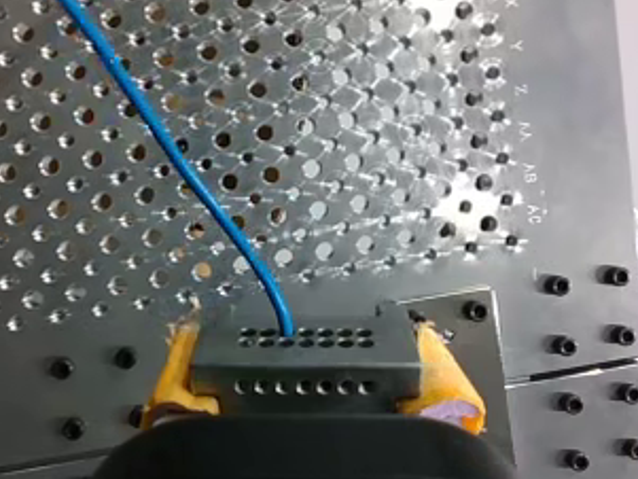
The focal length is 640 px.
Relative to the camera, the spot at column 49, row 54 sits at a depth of 29.2 cm.
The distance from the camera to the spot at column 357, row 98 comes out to 30.3 cm.
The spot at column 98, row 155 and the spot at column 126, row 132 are 1.8 cm apart.
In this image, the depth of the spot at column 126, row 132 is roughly 29.5 cm.
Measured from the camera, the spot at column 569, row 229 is 31.7 cm away.
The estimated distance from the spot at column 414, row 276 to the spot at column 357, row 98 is 8.9 cm.
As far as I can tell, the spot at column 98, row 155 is 29.9 cm from the camera.
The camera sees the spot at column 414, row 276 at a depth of 31.2 cm.
